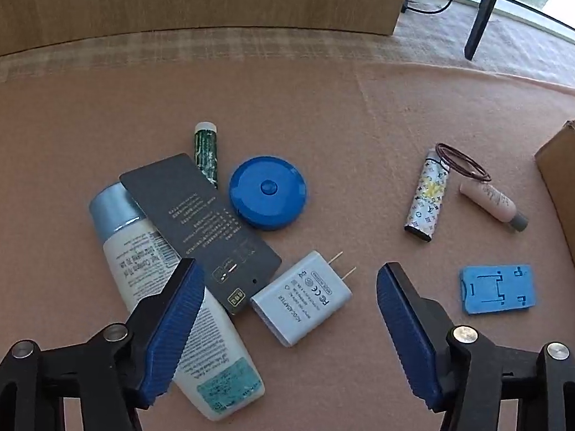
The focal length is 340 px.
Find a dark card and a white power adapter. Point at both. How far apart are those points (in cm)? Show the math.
Dark card: at (173, 193), depth ~ 18.9 cm
White power adapter: at (308, 291), depth ~ 17.9 cm
Gap across the image ~ 9.4 cm
Depth gap = 18.9 - 17.9 = 1.0 cm
Straight-line distance = sqrt(gap across the image**2 + depth gap**2) = sqrt(9.4**2 + 1.0**2) = 9.5 cm
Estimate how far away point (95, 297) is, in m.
0.172
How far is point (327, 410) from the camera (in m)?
0.165
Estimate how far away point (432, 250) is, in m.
0.231
